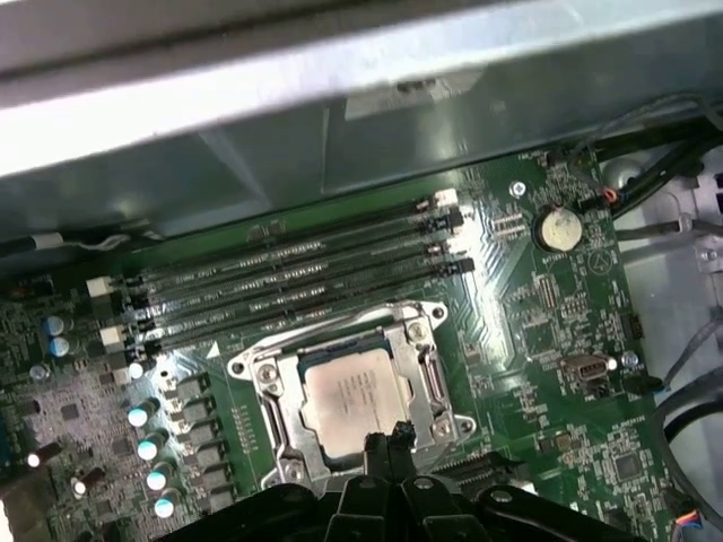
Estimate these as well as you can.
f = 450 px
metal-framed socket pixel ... 262,385
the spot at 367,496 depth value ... 97 millimetres
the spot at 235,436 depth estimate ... 204 millimetres
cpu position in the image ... 356,398
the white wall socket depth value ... not in frame
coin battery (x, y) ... 556,229
